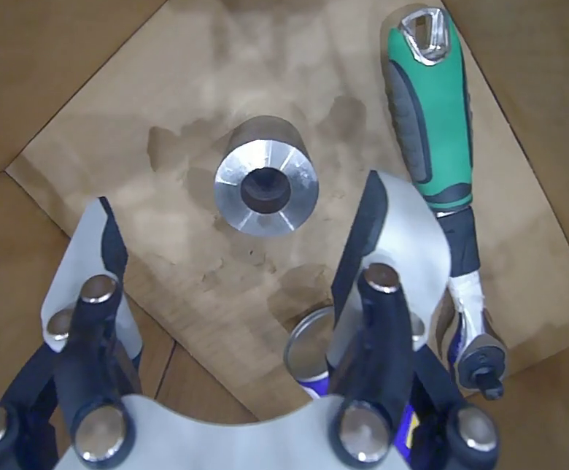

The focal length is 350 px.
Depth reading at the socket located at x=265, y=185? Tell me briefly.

Maybe 138 mm.

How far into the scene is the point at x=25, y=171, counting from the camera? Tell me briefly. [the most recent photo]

About 170 mm from the camera.

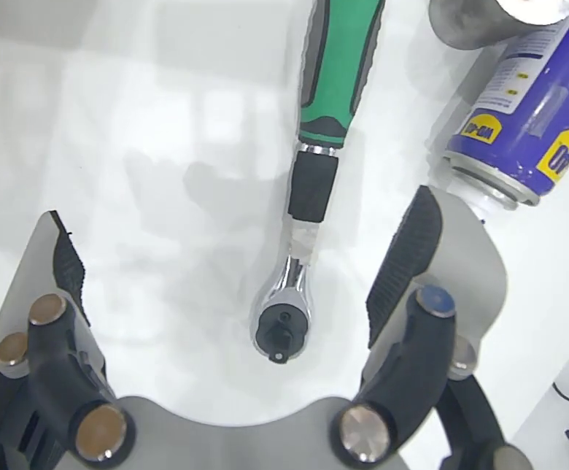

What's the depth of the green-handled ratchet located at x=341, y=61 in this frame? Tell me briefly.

Roughly 133 mm.

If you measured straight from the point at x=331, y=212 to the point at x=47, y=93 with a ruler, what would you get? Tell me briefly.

Approximately 164 mm.

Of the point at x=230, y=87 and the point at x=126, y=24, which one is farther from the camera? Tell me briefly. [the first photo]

the point at x=230, y=87

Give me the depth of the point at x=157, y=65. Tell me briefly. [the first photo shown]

About 148 mm from the camera.

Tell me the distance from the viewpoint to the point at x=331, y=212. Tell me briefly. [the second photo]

Around 189 mm.

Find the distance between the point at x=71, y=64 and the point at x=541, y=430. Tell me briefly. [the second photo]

Estimated: 1222 mm.

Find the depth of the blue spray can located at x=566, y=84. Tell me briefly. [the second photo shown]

Somewhere near 125 mm.

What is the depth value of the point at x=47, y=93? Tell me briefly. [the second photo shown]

165 mm or so.

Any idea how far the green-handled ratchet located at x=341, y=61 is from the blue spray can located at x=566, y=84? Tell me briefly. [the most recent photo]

The distance is about 82 mm.

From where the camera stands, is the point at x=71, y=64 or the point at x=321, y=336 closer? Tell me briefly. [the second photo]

Should be the point at x=71, y=64.

